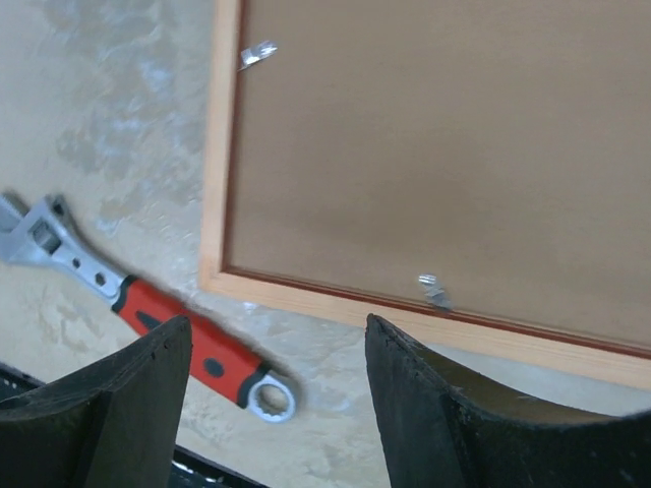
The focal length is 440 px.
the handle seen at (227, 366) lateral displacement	Left 1.2 inches.
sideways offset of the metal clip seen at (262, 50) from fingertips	Left 0.3 inches.
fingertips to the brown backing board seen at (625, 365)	6.4 inches.
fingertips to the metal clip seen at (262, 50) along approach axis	5.8 inches.
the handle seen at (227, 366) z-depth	10.4 inches.
